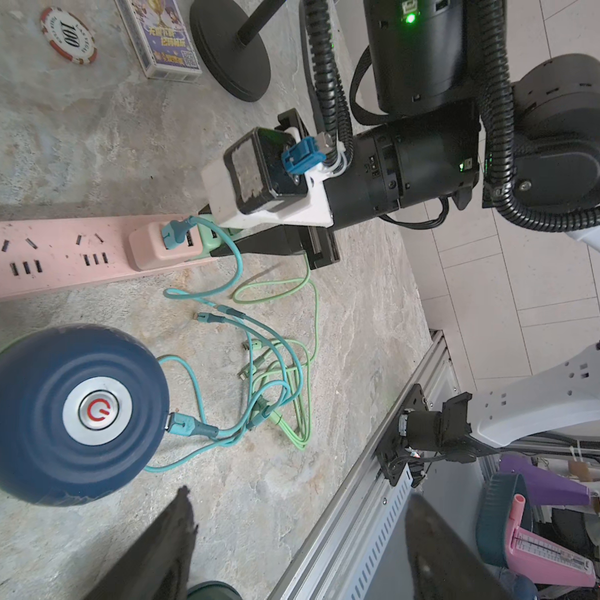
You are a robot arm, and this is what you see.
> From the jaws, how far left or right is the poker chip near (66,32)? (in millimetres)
193 mm left
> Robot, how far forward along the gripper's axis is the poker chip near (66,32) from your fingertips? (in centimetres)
Around 28.5 cm
